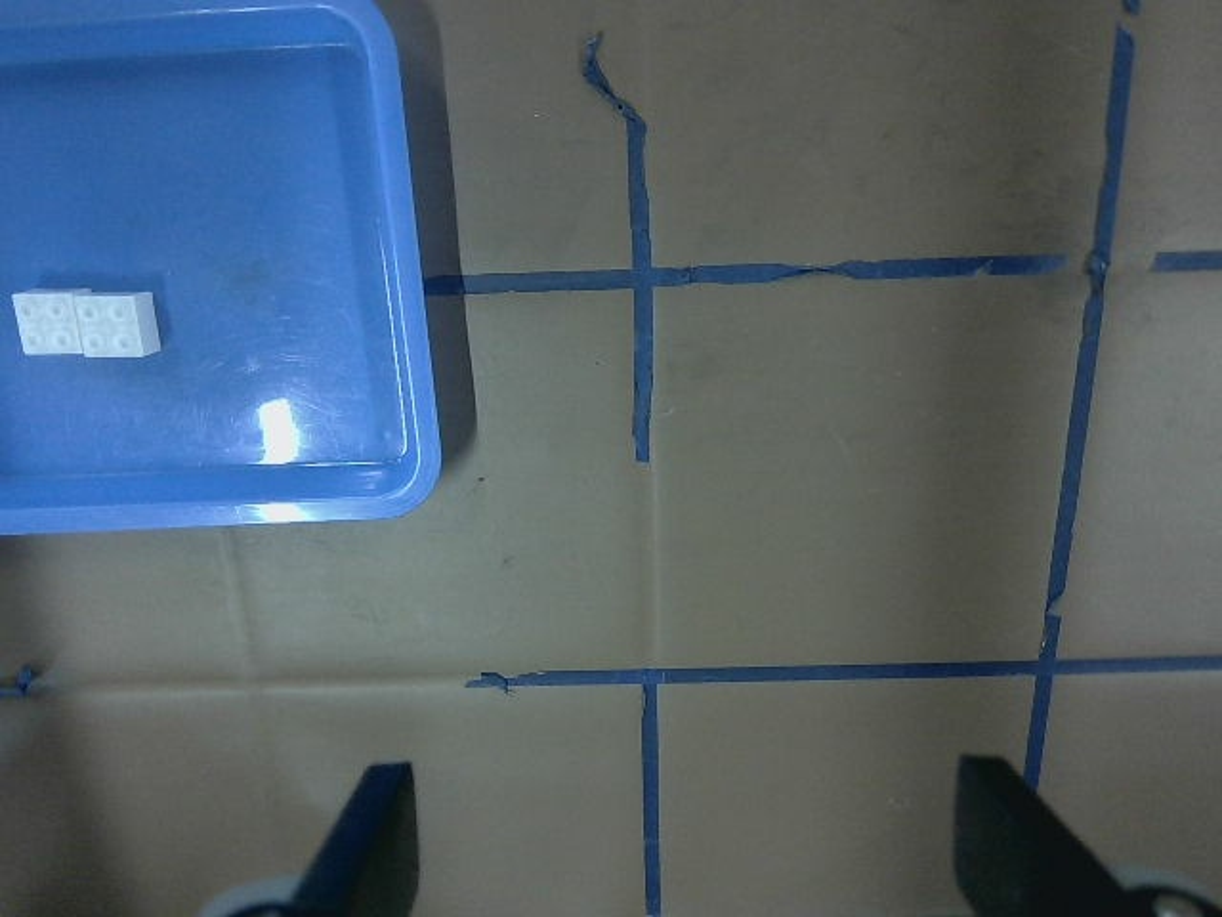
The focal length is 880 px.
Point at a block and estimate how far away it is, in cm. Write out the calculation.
Position in the image: (117, 323)
Endpoints: (117, 293), (117, 356)
Size in pixels = 356 - 293 = 63 px
Physical size ~ 3.3 cm
Depth = focal length * physical size / size in pixels = 880 * 3.3 / 63 = 46.1 cm
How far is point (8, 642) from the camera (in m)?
0.543
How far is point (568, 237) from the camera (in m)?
0.460
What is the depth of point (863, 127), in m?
0.441
